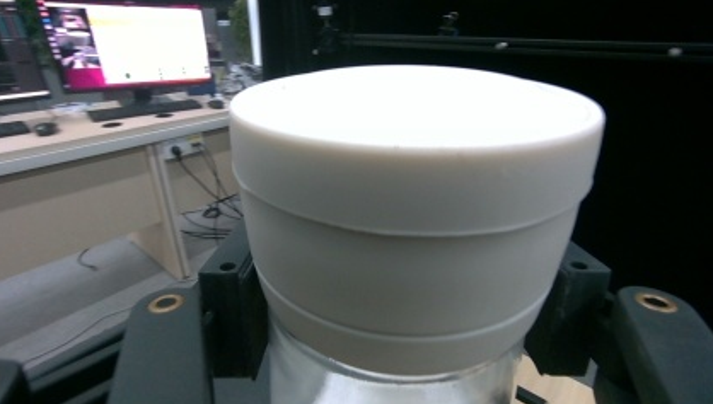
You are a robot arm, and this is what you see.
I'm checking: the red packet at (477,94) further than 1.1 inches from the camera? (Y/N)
I can't see the red packet here.

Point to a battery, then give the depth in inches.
I can't tell, because I don't see any battery.

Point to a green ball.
I'd need a view that shows the green ball, and this one doesn't.

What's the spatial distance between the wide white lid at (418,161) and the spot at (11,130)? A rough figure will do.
About 70 inches.

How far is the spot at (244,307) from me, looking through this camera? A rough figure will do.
About 3 inches.

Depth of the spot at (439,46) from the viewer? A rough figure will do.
About 45 inches.

